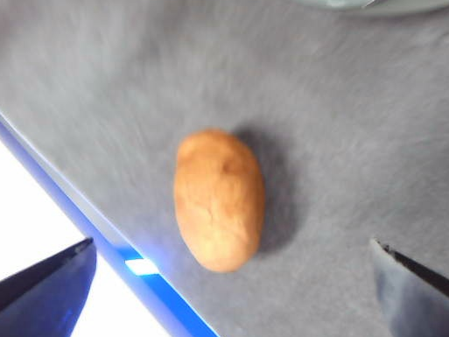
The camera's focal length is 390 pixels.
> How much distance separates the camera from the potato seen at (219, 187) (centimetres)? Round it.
That's 24 cm.
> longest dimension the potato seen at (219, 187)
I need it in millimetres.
90 mm end to end.
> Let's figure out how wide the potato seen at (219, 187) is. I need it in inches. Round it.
The potato seen at (219, 187): about 2 in.
